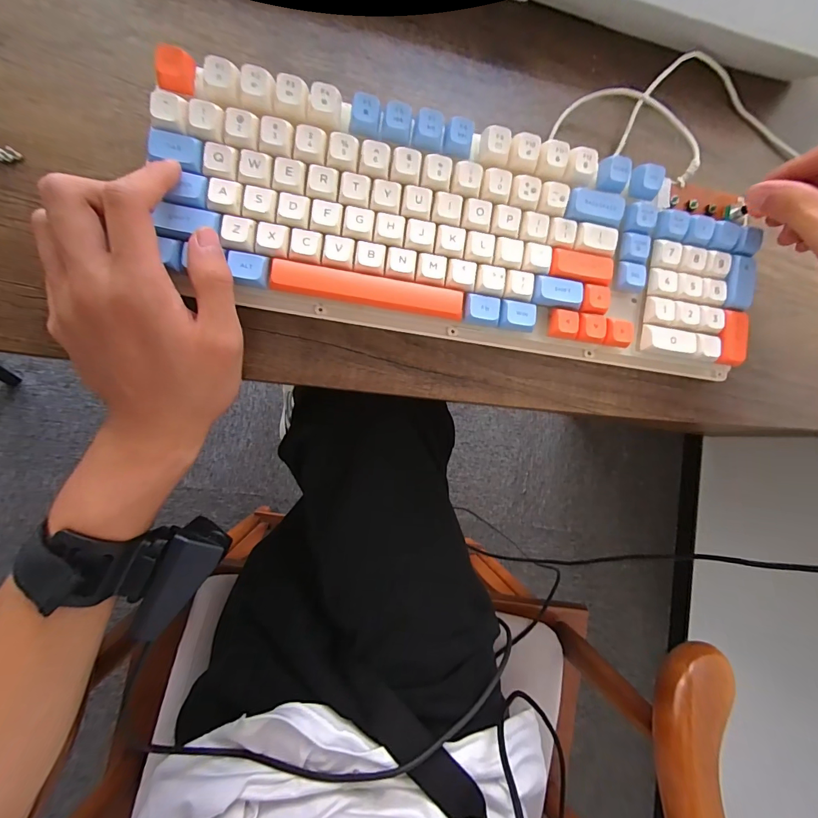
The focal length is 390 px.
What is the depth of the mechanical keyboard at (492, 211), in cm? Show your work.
Opposite edges: (147, 157), (752, 303)
Real size: about 39.6 cm
Size in the image = sqrt((752 - 147)^2 + (303 - 157)^2) = 622 px
Depth = focal length * real size / size in the image = 390 * 39.6 / 622 = 24.8 cm
